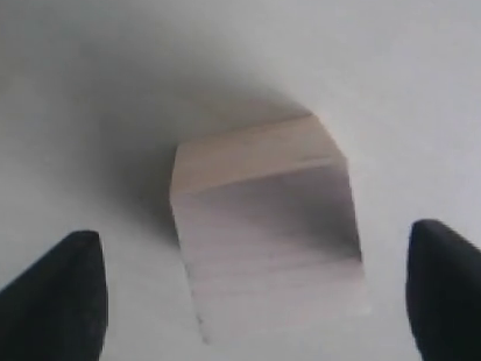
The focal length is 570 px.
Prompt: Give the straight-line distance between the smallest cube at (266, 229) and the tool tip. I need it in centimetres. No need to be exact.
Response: about 1 centimetre

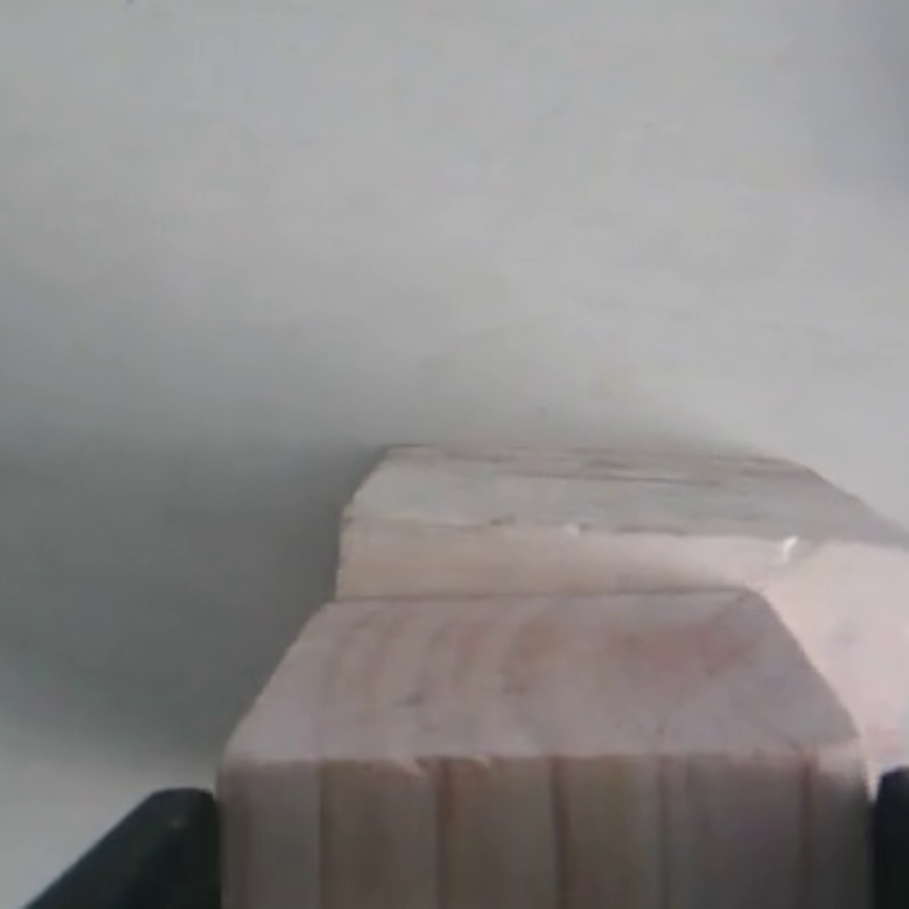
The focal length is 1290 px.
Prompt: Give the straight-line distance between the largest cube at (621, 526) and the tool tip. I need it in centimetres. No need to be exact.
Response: about 7 centimetres

